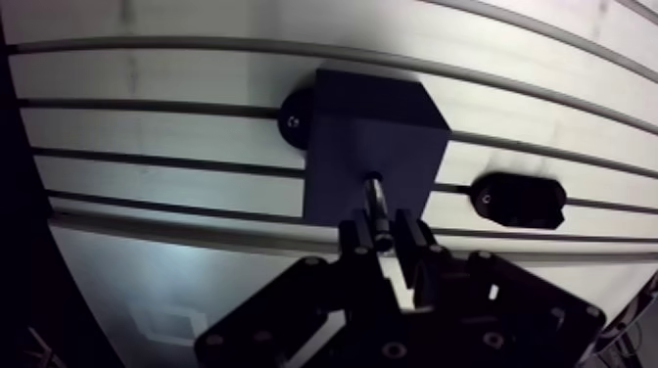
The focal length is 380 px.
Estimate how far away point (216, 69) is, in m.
0.24
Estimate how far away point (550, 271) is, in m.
0.36
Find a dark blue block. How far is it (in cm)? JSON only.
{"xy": [380, 130], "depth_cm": 19.3}
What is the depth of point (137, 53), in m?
0.23
